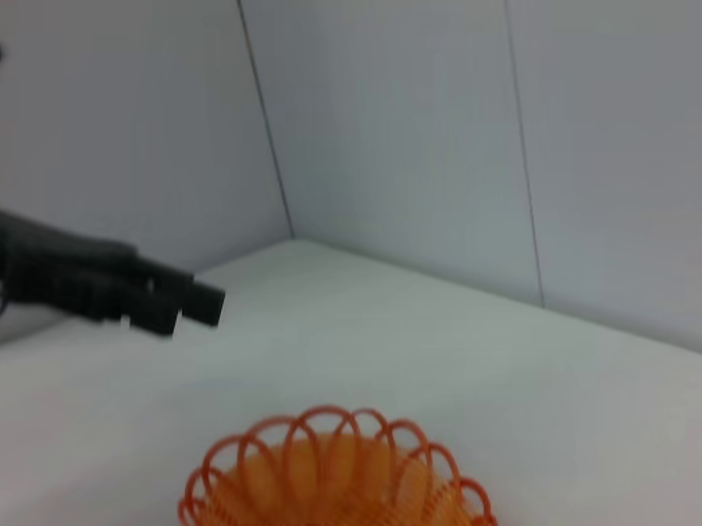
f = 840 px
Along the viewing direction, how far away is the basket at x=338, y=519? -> 43.2cm.
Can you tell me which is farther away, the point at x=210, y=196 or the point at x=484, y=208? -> The point at x=210, y=196.
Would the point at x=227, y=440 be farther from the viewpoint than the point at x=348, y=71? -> No.
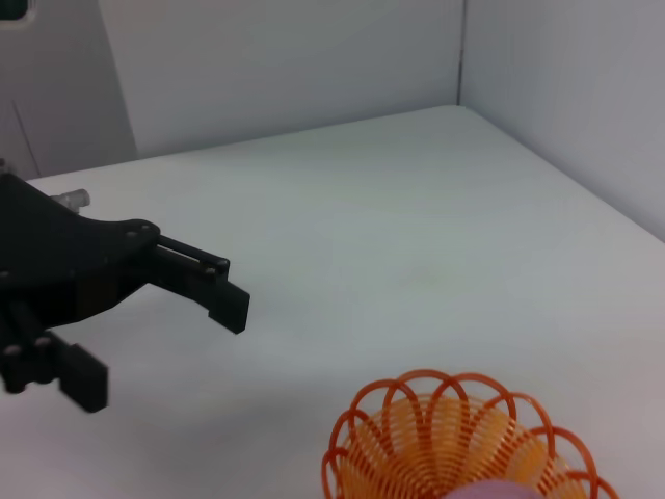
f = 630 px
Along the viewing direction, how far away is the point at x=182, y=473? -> 35.4cm.
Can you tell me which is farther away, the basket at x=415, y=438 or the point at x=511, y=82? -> The point at x=511, y=82.
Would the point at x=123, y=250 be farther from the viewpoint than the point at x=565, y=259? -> No.
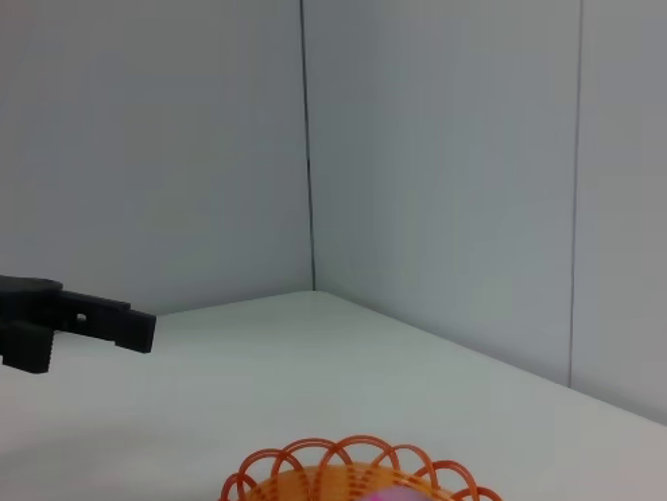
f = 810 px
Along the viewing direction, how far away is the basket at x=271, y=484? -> 43.4cm.
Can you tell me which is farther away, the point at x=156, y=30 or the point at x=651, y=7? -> The point at x=156, y=30.
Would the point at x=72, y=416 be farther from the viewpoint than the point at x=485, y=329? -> No.
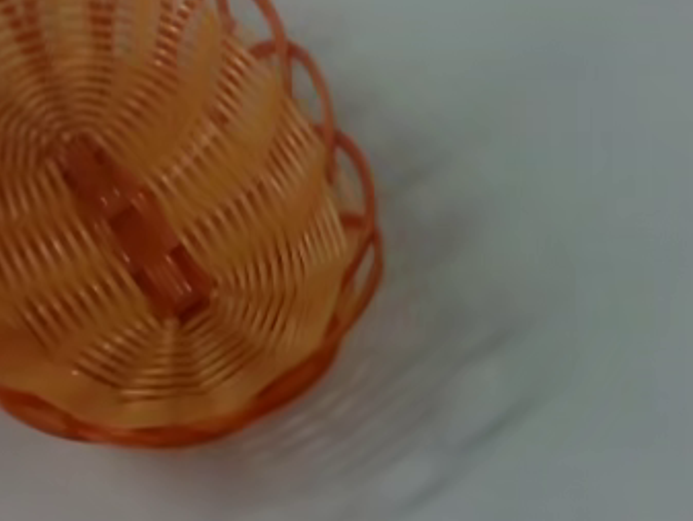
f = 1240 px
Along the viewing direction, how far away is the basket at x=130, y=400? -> 32.7cm.
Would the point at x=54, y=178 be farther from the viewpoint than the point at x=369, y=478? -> Yes.
